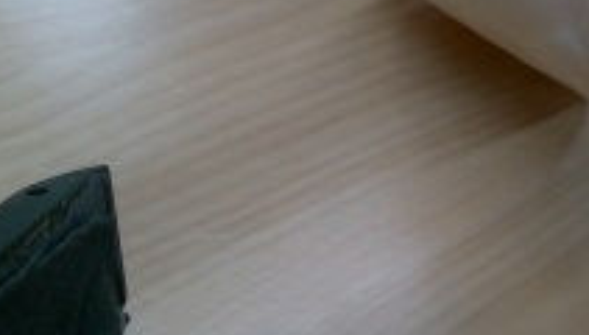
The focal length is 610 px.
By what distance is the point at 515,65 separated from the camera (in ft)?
0.653

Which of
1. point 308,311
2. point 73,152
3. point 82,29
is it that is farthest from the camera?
point 82,29

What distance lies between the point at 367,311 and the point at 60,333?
7.6 cm

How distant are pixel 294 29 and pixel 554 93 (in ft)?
0.287

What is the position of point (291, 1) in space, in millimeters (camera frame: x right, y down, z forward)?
(0, -55, 205)

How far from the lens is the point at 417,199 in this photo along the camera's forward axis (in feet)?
0.519

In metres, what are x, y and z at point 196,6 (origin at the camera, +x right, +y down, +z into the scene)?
(-0.030, -0.051, 0.197)

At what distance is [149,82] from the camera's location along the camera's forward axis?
0.570 ft

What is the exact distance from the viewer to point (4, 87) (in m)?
0.166

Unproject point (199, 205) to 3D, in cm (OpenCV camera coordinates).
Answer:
(-2.2, 0.9, 15.0)

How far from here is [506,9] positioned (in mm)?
154

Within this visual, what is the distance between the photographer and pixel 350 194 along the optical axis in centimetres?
15.7

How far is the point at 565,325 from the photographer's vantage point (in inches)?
5.47

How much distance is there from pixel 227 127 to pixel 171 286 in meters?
0.049

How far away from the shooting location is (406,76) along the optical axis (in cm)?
18.9

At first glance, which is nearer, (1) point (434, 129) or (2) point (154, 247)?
(2) point (154, 247)

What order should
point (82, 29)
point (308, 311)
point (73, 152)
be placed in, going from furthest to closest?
point (82, 29), point (73, 152), point (308, 311)

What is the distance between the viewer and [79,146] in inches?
6.18

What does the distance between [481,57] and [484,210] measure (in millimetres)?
65

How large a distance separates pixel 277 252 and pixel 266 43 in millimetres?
75

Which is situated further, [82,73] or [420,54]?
[420,54]

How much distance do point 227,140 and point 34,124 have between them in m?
0.048
